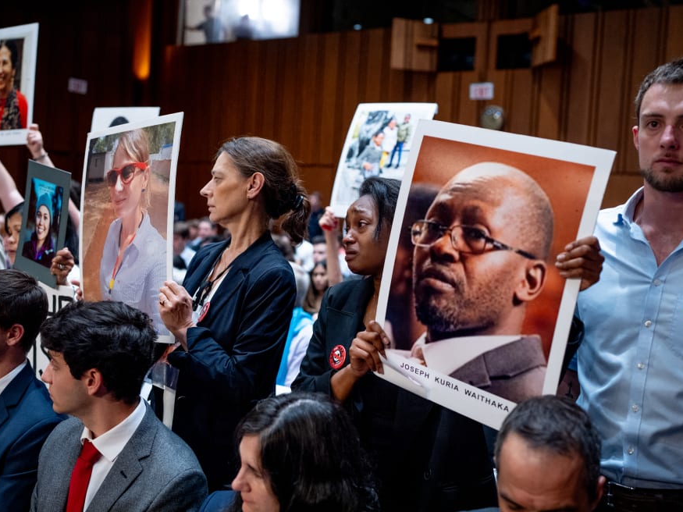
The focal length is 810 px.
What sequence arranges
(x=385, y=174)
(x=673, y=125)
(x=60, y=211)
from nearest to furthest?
(x=673, y=125)
(x=60, y=211)
(x=385, y=174)

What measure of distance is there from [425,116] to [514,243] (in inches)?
78.9

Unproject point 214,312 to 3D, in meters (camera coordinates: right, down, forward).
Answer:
(-0.35, 0.16, 2.23)

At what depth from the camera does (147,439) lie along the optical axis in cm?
203

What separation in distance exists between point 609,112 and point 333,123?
3223 mm

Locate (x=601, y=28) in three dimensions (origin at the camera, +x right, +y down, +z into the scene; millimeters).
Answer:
(2542, -2226, 7888)

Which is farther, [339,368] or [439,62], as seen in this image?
[439,62]

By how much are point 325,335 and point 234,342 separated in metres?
0.26

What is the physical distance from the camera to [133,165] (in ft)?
7.81

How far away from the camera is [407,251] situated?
1677mm

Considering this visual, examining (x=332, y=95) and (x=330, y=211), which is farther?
(x=332, y=95)

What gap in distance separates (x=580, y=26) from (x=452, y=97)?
1.47 m

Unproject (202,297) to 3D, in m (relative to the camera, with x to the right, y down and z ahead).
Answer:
(-0.40, 0.12, 2.33)

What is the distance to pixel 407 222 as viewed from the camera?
1.68 metres

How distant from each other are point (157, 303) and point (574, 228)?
1256 mm

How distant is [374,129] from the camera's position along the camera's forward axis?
11.7 ft

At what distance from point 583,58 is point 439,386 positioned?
713 cm

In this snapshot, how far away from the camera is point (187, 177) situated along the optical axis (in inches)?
428

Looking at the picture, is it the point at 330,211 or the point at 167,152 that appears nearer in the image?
the point at 167,152

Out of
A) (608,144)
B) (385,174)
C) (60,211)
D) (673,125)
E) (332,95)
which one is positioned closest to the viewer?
(673,125)

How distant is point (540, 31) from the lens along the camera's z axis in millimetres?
7856

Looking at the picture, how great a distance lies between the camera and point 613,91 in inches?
311

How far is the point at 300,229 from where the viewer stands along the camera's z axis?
2435 millimetres
